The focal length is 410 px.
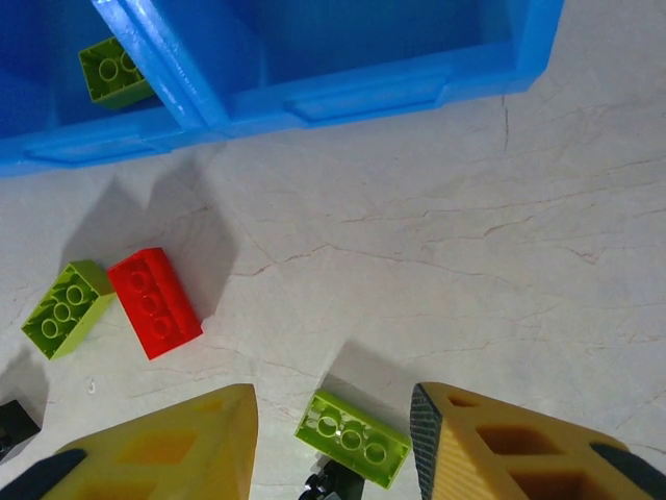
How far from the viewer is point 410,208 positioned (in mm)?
236

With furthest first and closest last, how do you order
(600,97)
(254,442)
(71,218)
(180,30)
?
1. (71,218)
2. (600,97)
3. (180,30)
4. (254,442)

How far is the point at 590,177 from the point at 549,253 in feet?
0.15

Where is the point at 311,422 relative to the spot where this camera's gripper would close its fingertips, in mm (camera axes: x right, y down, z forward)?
(-12, 70, 157)

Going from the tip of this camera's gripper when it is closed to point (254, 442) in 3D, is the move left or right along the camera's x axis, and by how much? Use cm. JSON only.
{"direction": "left", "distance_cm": 1.8}

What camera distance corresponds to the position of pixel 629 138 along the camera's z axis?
209 mm

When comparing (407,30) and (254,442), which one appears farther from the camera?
(407,30)

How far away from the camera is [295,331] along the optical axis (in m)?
0.26

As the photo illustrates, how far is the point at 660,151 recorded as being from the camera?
20.7 cm

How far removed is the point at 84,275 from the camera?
0.26 m

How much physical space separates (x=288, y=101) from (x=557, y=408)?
219mm

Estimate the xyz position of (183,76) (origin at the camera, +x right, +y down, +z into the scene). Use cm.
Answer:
(-6.1, -7.4, 17.3)

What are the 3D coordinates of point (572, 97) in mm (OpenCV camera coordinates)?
(129, -81, 213)

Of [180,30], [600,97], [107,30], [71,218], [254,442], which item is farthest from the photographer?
[71,218]

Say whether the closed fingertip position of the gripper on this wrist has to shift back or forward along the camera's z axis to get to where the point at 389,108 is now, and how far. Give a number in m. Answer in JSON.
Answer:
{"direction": "forward", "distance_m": 0.108}

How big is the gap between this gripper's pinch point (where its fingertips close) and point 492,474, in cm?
4.3

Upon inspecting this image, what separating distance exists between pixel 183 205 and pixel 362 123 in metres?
0.13

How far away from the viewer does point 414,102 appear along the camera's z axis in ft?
0.64

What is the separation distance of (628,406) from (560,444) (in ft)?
0.68

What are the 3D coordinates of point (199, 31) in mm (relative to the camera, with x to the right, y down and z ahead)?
(-57, -97, 178)

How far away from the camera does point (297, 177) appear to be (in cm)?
24.9

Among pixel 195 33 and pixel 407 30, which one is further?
pixel 407 30

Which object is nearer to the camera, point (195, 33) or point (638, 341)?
point (195, 33)

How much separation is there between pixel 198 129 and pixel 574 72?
19.6 cm

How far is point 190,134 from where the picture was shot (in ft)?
0.67

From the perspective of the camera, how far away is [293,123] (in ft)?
0.69

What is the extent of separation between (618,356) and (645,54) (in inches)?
6.17
